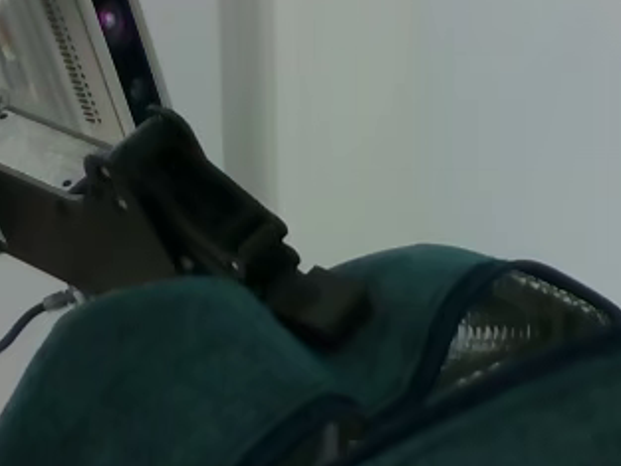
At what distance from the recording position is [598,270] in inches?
26.98

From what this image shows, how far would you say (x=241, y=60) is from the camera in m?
1.193

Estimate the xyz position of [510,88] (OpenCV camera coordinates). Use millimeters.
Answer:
(125, -90, 754)

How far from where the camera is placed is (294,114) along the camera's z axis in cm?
107.5

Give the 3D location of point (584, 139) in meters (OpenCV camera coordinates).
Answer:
(0.157, -0.053, 0.690)

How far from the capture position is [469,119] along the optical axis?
801 mm

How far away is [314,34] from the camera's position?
3.365 feet

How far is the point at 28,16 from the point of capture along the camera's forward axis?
14.93 inches

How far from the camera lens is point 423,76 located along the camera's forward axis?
0.854 metres

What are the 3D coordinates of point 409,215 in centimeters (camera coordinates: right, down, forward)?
(7.3, -1.3, 88.7)

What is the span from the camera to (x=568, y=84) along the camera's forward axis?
0.700 metres

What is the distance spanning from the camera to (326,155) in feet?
3.333
